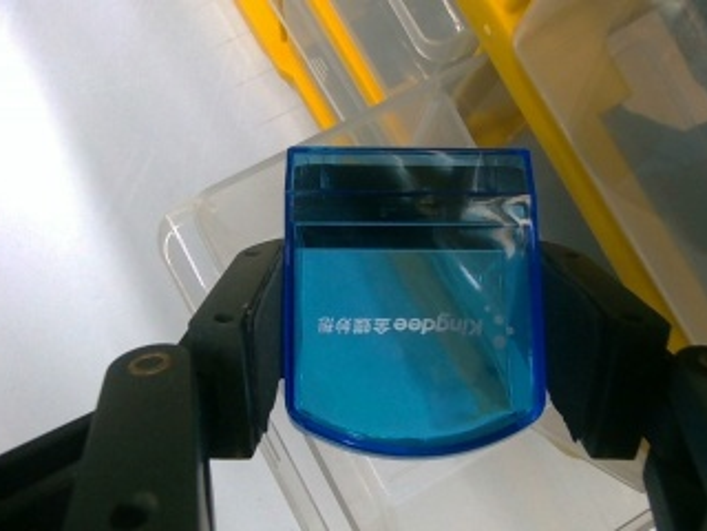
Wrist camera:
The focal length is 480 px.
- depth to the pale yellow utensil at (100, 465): Not in frame.
- the flat translucent blue plastic case at (412, 304) / pixel (533, 341) distance: 22 millimeters.
- pixel (71, 290) depth estimate: 295 millimeters.
- pixel (40, 133) distance from pixel (133, 109): 57 millimeters.
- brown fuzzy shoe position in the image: No brown fuzzy shoe in view.
